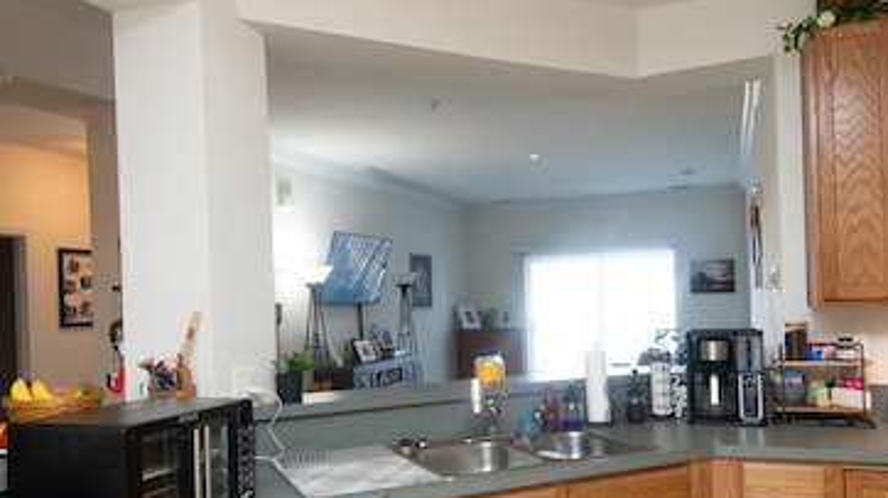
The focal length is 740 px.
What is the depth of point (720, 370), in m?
2.721
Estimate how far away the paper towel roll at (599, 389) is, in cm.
278.9
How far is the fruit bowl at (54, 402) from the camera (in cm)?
168.9
